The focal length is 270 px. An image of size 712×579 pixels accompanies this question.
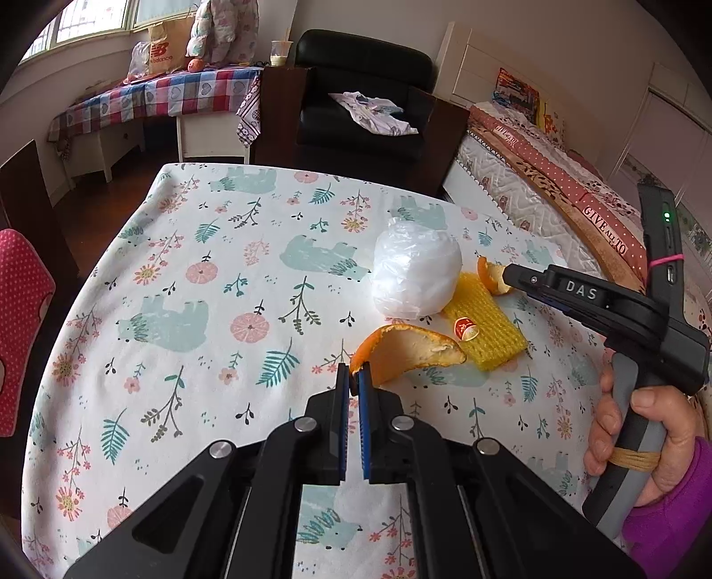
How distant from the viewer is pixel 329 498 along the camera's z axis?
0.106 meters

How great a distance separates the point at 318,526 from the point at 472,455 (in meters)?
0.085

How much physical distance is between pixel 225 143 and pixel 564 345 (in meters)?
1.407

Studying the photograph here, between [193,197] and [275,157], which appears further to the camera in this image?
[275,157]

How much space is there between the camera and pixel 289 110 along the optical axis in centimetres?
89.9

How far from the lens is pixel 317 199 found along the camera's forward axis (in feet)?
0.799

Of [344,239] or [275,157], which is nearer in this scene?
[344,239]

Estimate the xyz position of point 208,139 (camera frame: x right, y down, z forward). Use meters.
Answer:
(-0.697, -0.776, 1.000)

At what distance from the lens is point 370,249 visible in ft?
0.724

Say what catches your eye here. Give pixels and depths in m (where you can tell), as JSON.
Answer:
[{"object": "bed", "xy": [556, 178], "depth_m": 0.641}, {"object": "checked-cloth side table", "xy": [156, 96]}, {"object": "large orange peel", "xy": [414, 352], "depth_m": 0.142}, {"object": "chair", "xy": [22, 312]}, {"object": "crumpled clear plastic bag", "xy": [416, 274]}, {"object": "flowered tablecloth", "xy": [200, 285], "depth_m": 0.163}]

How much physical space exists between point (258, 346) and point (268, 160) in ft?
3.913

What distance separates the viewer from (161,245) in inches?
6.79

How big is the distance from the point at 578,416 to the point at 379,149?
1164 millimetres

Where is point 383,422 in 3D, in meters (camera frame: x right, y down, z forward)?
(0.009, 0.036, 0.077)

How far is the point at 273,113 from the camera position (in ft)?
2.957

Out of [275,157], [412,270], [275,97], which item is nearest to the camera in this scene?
[412,270]

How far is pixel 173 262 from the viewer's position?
6.58 inches

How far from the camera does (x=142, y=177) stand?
101.8cm
